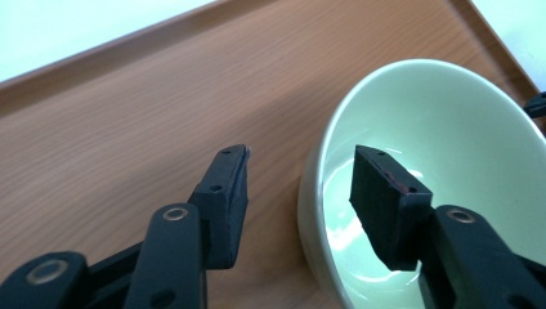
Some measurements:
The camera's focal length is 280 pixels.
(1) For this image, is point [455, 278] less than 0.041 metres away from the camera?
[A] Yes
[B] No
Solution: B
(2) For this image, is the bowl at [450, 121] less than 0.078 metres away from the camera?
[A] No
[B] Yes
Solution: A
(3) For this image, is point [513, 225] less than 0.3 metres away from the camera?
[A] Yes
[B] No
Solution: A
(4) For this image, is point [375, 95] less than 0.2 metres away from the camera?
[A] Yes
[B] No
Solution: A
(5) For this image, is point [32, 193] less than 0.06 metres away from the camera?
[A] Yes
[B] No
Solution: B
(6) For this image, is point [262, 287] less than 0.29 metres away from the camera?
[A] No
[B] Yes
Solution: B
